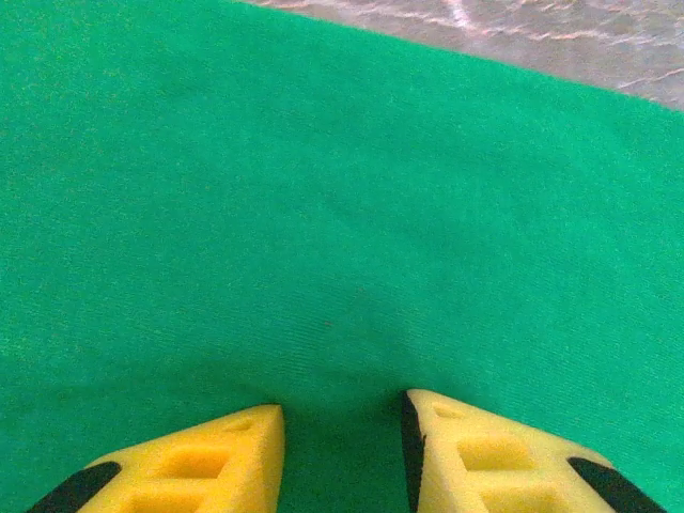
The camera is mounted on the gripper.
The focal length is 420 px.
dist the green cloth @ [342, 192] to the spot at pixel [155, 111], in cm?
4.7 centimeters
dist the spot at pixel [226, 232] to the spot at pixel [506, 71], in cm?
8.7 centimeters
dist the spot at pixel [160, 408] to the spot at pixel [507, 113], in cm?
11.2 centimeters
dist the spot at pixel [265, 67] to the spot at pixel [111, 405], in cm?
8.4 centimeters
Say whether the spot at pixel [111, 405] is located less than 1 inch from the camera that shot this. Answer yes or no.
No
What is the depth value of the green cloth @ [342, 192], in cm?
10.0 centimeters
